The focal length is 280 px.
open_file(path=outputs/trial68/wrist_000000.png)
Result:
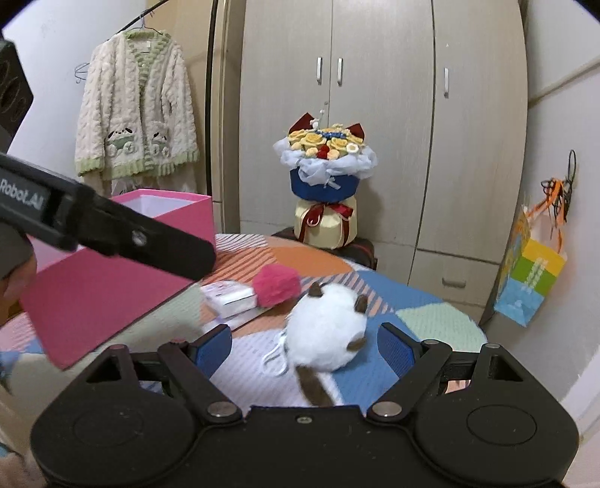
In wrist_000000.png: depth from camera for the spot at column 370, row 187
930 mm
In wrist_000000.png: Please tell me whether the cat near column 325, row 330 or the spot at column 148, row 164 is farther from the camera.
the spot at column 148, row 164
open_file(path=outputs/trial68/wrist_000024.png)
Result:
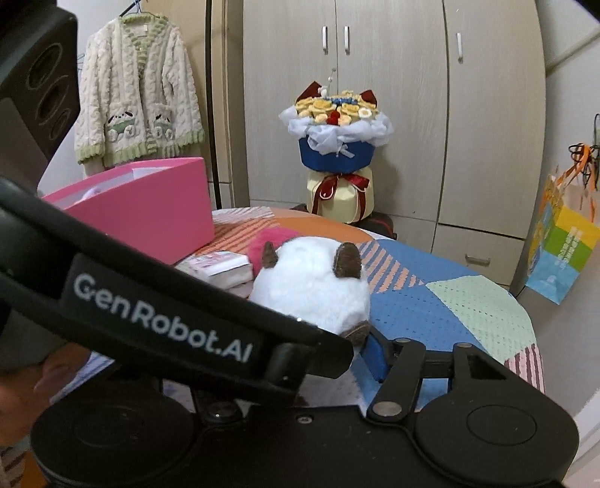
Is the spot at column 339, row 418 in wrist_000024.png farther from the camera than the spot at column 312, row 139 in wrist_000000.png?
no
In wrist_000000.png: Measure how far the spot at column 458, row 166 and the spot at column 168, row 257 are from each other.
954 mm
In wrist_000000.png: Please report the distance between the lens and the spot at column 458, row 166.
793 mm
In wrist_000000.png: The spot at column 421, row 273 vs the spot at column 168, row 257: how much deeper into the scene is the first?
887 mm
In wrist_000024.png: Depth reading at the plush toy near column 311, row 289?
122 mm
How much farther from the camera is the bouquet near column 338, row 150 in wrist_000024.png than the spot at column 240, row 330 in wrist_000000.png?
323 mm
